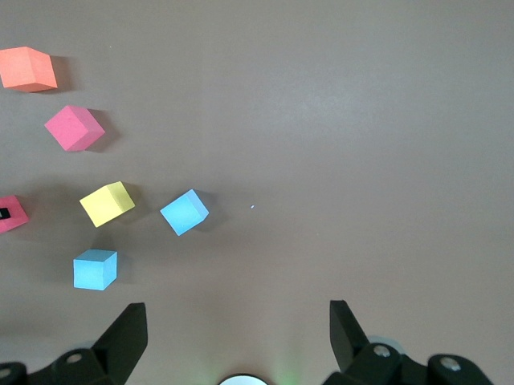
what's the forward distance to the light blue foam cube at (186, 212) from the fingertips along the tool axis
0.418 m ahead.

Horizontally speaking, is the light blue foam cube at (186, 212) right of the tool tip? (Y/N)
N.

